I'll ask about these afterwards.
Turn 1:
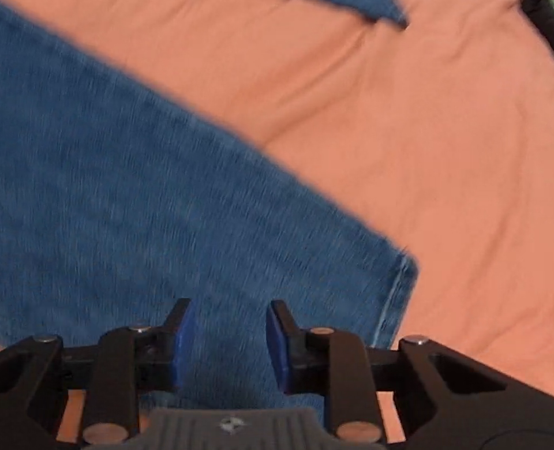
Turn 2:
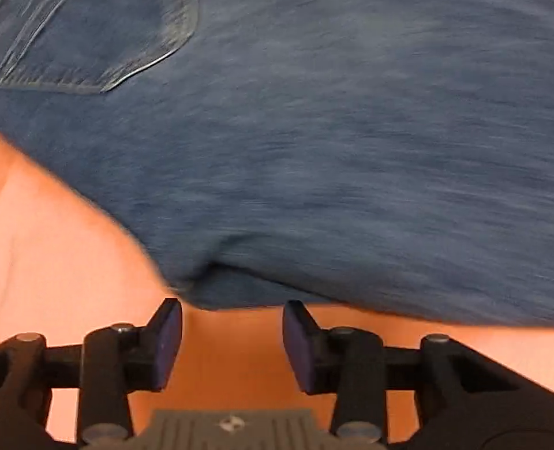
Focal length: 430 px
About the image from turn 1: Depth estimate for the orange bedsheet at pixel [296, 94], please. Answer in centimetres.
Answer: Around 35.2 centimeters
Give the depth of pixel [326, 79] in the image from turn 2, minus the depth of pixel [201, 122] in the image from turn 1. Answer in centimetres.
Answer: -10.6 centimeters
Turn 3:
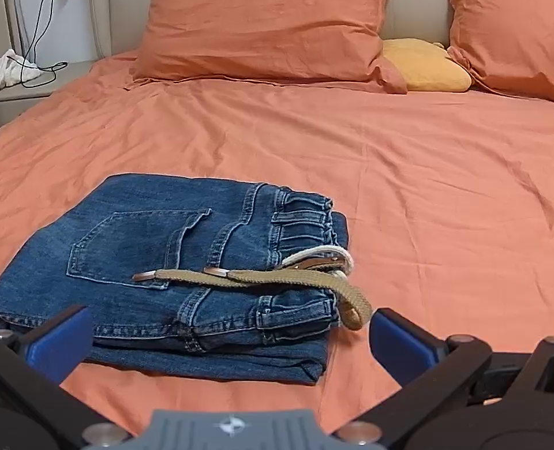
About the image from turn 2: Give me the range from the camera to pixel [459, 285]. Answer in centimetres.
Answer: Around 14.0 centimeters
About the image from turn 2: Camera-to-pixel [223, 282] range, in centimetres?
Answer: Around 15.9 centimeters
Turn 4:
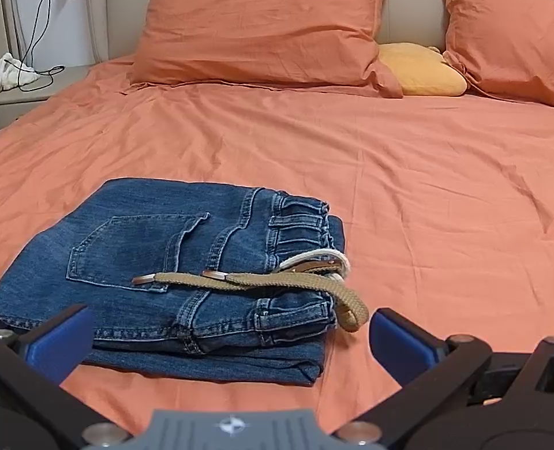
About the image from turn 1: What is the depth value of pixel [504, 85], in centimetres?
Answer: Around 50.8 centimeters
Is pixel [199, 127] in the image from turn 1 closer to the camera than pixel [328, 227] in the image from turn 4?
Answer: Yes
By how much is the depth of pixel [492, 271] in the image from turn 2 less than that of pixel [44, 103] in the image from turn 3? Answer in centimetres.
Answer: 88.6 centimeters
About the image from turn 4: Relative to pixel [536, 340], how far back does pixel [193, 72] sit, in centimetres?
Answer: Around 68.3 centimeters
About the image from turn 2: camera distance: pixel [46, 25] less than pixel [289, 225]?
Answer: No
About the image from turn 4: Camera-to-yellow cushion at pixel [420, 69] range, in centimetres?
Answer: Around 92.0 centimeters
